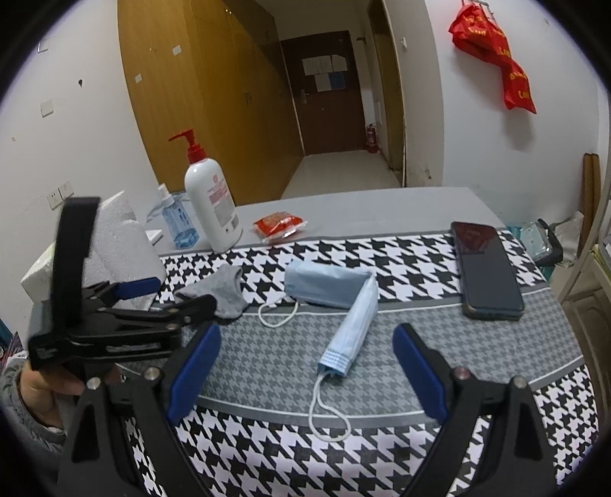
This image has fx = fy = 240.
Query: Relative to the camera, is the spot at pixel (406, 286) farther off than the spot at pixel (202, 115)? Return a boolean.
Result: False
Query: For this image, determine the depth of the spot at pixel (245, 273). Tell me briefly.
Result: Looks like 30.7 cm.
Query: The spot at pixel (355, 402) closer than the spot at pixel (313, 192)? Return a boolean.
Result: True
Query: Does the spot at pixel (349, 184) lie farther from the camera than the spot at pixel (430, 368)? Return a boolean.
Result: True
